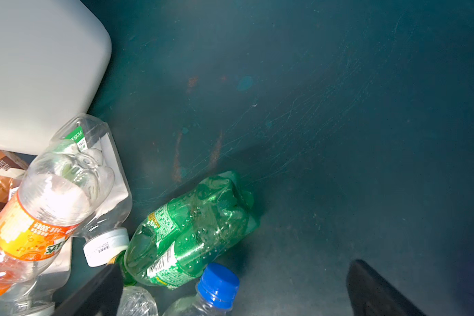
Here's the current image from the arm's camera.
Question: To make the centring error on the white cap at pixel (104,247) worse, should the camera be rotated right or left? Answer in JSON.
Answer: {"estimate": "right"}

Question: Would pushing the green bottle at pixel (203,222) to the left, as seen from the camera, move it toward the white cap at pixel (104,247)? Answer in JSON.
Answer: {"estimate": "yes"}

